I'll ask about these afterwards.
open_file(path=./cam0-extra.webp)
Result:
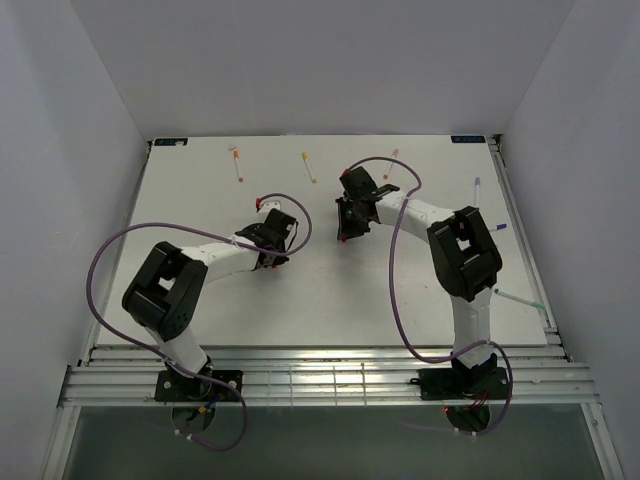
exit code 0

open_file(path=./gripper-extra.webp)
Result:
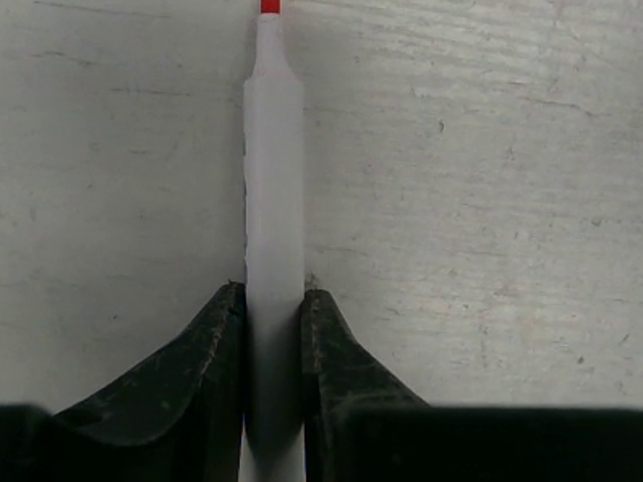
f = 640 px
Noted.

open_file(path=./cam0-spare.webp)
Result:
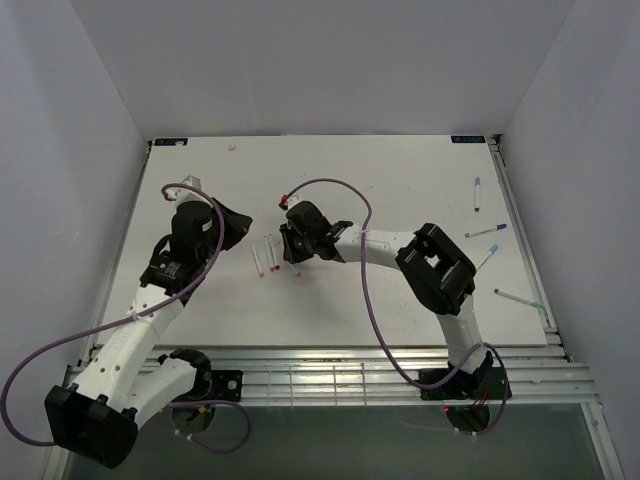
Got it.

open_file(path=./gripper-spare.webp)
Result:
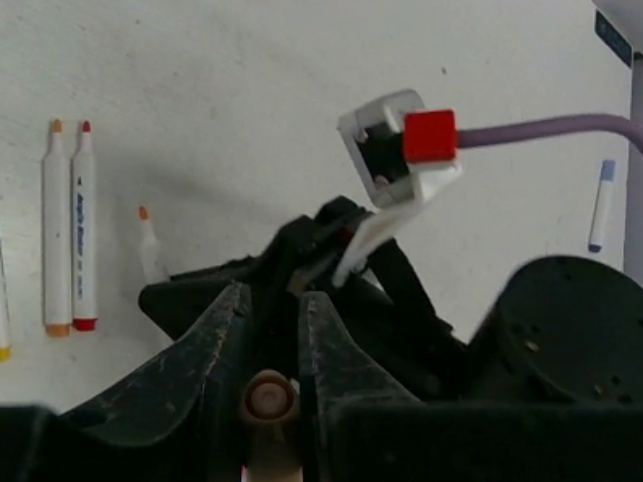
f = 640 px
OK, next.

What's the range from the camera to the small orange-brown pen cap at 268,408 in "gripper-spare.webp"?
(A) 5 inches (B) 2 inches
A
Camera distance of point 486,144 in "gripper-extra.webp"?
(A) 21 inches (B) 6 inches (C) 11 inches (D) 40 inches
B
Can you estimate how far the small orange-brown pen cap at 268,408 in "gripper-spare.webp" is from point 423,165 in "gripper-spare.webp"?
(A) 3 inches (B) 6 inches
B
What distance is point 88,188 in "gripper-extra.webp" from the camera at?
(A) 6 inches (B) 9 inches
A
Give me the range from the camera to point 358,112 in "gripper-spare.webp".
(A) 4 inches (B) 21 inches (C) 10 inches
C
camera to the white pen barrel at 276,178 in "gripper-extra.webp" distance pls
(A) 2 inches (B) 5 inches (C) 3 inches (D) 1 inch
B
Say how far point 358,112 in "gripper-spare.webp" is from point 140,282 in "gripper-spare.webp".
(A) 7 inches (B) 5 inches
A
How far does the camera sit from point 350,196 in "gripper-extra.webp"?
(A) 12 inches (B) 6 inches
B
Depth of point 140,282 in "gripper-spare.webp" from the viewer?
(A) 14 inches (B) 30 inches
A
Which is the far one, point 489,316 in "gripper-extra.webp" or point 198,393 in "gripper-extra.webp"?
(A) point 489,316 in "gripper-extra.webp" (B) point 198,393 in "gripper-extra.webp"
A
